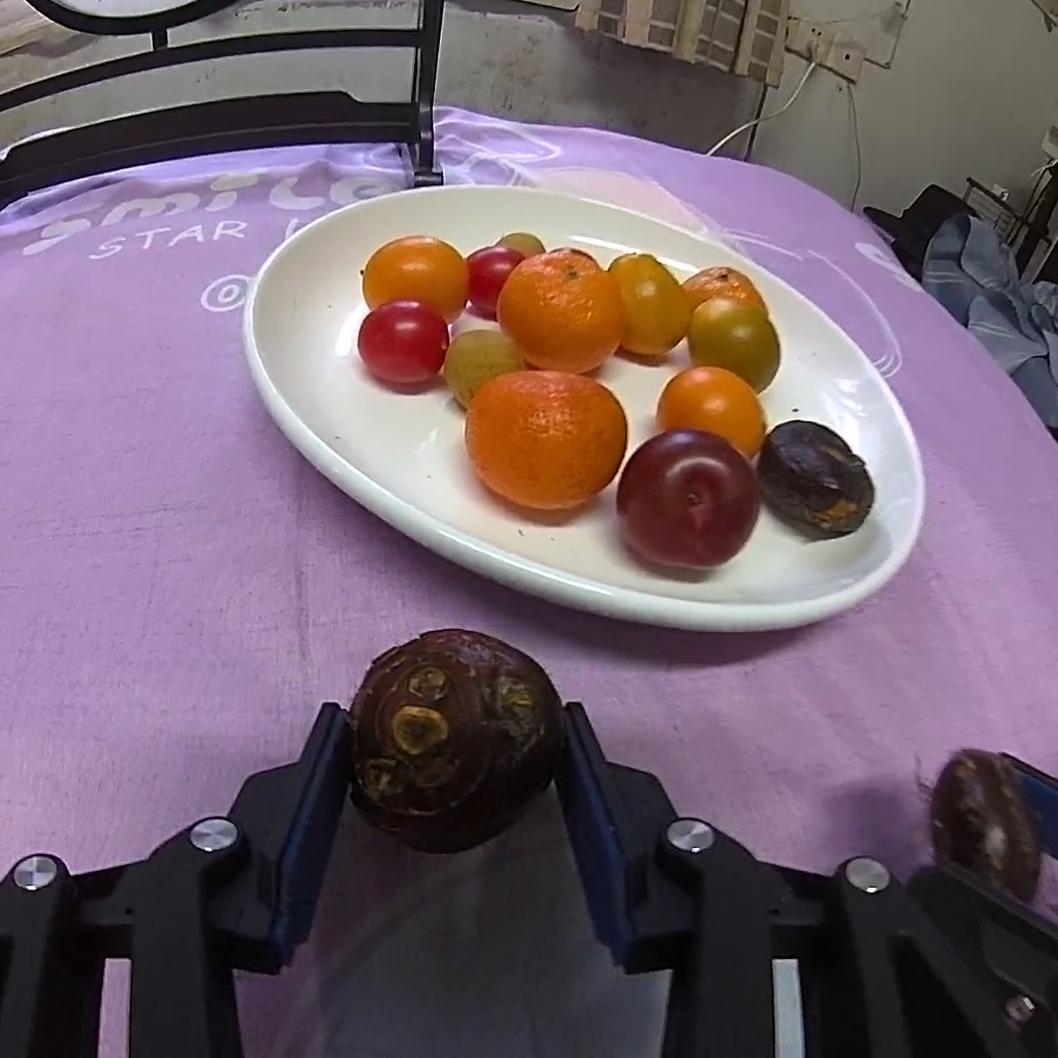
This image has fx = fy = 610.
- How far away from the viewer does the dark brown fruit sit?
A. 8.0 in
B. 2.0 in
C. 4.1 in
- C
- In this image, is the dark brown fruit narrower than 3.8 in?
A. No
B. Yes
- B
